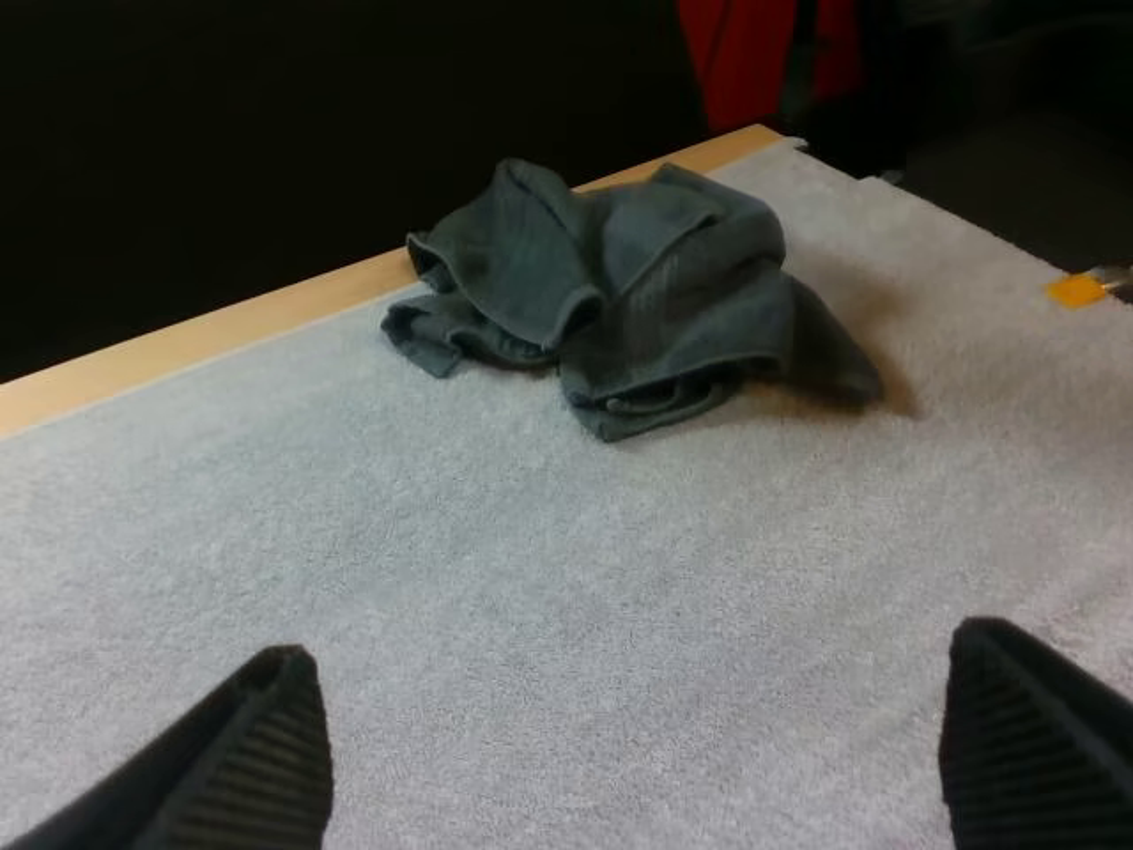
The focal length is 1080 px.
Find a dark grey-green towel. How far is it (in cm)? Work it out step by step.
Position in the image: (650, 287)
Opposite edges: (426, 295), (826, 309)
Apparent span = √((826 - 426)² + (309 - 295)²) = 400 px
Real span ≈ 24.8 cm
Distance = focal length · real span / apparent span = 1080 · 24.8 / 400 = 67.0 cm
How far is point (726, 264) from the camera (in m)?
0.655
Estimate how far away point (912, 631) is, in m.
0.502
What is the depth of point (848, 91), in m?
1.283
